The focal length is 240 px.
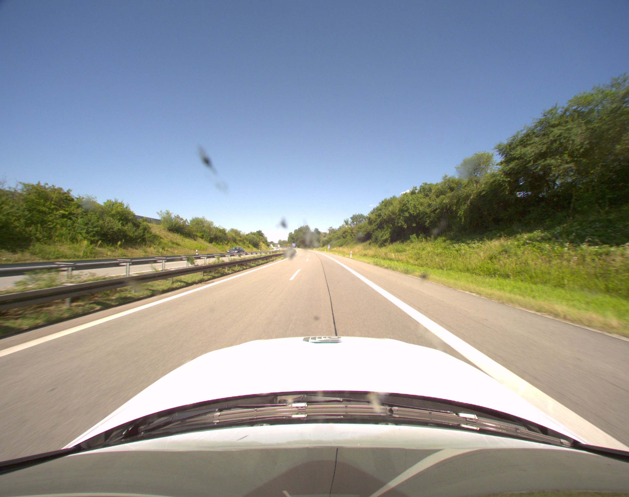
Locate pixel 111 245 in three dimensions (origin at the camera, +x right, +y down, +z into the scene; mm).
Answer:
(-24289, -225, 27587)

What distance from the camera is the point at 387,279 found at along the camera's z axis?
11096 mm

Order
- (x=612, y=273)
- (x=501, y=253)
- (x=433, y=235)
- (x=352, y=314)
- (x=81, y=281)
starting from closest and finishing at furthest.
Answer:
(x=352, y=314), (x=81, y=281), (x=612, y=273), (x=501, y=253), (x=433, y=235)

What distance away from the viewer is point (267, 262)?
27.0 metres

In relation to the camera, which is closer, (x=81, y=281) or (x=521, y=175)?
(x=81, y=281)

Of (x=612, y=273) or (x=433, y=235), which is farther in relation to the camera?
(x=433, y=235)

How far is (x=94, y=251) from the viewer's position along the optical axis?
24.0m

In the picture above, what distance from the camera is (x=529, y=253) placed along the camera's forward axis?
11008 millimetres

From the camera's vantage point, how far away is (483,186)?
1763 centimetres

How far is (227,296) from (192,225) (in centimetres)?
5443

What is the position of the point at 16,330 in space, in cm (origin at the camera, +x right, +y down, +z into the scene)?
(-595, 162, 463)

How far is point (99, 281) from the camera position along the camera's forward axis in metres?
6.34

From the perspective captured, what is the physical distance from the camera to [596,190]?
1116 centimetres

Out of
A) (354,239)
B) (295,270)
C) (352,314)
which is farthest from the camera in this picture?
(354,239)

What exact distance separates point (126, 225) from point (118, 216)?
1.41 metres

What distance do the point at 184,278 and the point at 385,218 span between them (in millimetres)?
31985

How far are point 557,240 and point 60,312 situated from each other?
59.1ft

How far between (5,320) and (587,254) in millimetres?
16970

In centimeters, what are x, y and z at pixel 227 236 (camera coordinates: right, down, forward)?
(-2761, -299, 7107)

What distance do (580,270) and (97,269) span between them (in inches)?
669

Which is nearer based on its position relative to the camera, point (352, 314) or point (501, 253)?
point (352, 314)

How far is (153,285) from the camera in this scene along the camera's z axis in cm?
908

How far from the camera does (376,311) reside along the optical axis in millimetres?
5577
